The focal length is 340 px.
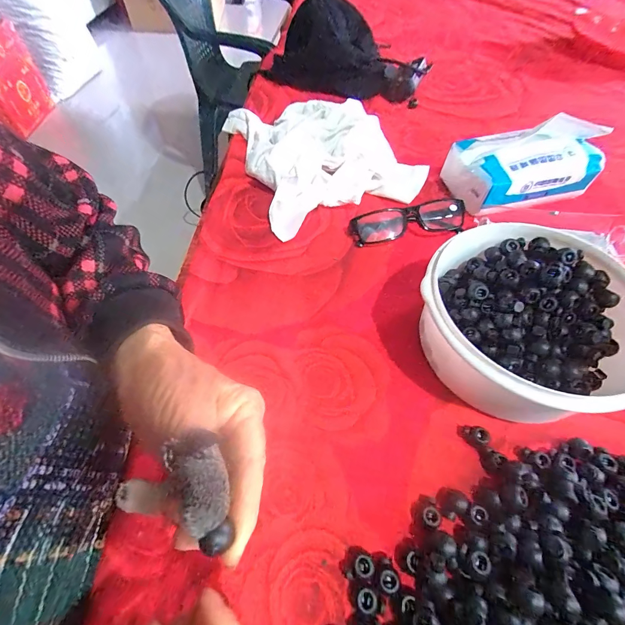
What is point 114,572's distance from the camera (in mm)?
207

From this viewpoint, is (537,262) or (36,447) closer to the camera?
(36,447)

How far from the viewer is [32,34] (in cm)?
139.4

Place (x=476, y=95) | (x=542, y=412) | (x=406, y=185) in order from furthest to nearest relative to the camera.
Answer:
(x=476, y=95), (x=406, y=185), (x=542, y=412)

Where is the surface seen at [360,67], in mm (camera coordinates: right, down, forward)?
(86, -442, 608)

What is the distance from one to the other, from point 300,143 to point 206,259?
0.672 feet

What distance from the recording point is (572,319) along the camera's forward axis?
10.83 inches

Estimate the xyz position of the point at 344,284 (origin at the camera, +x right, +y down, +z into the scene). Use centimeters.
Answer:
(3.4, -3.0, 35.7)

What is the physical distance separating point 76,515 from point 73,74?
2028 mm

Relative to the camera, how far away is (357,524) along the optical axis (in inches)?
9.18

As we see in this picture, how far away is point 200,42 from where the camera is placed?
2.617ft

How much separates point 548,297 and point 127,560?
1.167 feet

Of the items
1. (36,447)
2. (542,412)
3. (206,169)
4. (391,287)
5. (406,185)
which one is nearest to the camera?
(36,447)

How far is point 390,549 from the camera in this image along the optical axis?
0.735ft

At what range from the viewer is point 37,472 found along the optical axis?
17.6 cm

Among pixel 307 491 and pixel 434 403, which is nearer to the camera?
pixel 307 491

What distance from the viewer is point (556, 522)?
0.214 meters

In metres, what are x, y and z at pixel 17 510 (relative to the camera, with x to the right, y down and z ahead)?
(-0.149, 0.100, 0.170)

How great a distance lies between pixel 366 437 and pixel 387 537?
0.066 m

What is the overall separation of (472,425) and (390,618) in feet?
0.460

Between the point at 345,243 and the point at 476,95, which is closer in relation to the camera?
the point at 345,243

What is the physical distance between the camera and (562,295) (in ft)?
0.898

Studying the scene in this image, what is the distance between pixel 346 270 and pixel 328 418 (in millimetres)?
162
